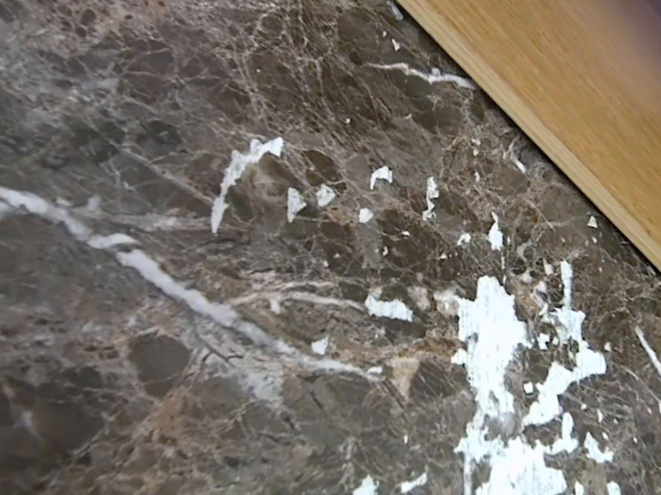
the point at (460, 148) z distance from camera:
0.260 m
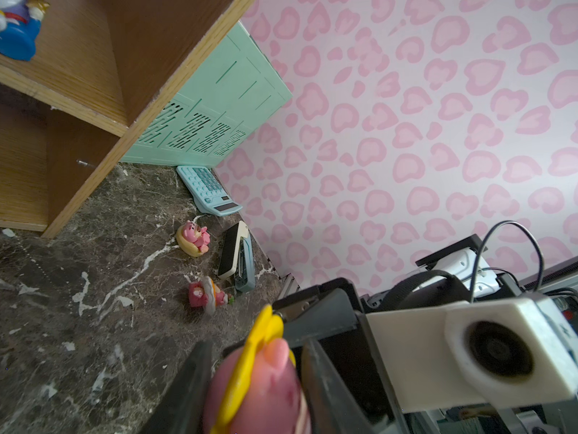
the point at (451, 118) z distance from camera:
0.613 m
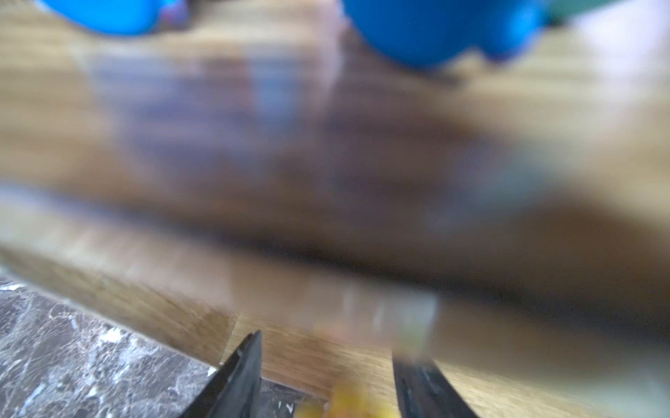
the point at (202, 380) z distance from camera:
0.151 m
